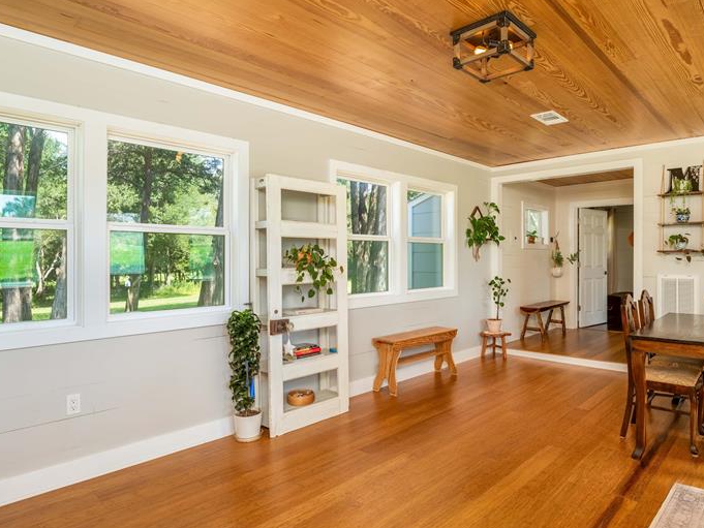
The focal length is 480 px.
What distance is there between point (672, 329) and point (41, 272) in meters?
4.08

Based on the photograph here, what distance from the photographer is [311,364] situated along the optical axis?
384 centimetres

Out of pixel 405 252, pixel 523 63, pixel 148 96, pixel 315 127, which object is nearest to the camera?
pixel 523 63

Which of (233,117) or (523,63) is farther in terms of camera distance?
(233,117)

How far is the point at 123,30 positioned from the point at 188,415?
7.92 feet

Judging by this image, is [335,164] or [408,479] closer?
[408,479]

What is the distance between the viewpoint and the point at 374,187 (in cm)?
499

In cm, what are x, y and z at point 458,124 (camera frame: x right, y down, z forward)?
(99, -128, 437)

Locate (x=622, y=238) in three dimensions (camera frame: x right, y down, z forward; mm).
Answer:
(5568, -532, 9542)

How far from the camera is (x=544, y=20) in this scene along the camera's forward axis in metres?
2.44

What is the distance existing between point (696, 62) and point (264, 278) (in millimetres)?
3302

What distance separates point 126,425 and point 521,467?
2.44 metres

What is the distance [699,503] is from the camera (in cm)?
237

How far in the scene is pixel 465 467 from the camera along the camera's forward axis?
9.59ft

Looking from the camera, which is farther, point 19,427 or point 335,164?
point 335,164

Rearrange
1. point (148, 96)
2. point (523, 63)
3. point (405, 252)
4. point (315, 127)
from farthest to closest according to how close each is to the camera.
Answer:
point (405, 252), point (315, 127), point (148, 96), point (523, 63)

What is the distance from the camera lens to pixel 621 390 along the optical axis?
4415 mm

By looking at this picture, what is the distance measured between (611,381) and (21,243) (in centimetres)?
502

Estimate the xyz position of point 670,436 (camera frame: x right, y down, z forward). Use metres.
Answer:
(2.24, 1.21, 3.26)

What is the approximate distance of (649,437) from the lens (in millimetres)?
3250

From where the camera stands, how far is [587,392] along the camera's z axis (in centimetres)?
440

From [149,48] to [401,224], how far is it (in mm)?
2936

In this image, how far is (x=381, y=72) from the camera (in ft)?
10.5
